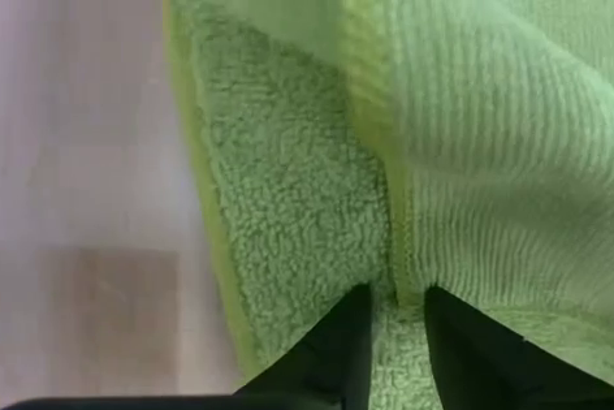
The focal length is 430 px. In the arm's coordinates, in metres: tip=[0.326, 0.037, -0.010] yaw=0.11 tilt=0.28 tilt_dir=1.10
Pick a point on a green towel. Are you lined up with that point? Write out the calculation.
Green towel: pixel (531, 176)
Where the gripper would land: (410, 305)
Offset right in the image ≈ 0.027 m
Offset up in the image ≈ 0.033 m
Image right, in the arm's axes = (cos(yaw), sin(yaw)) = (cos(0.11), sin(0.11)) = (0.994, 0.110)
Image up, in the arm's axes = (-sin(yaw), cos(yaw)) = (-0.110, 0.994)
Move = offset right × image right + offset up × image up = 0.027 × (0.994, 0.110) + 0.033 × (-0.110, 0.994) = (0.023, 0.036) m
New position = tip + move = (0.326, 0.037) + (0.023, 0.036) = (0.349, 0.073) m
Length of the move = √(0.023² + 0.036²) = 0.043 m
Lined up (within 0.02 m)? 0.043 ≥ 0.02, so no
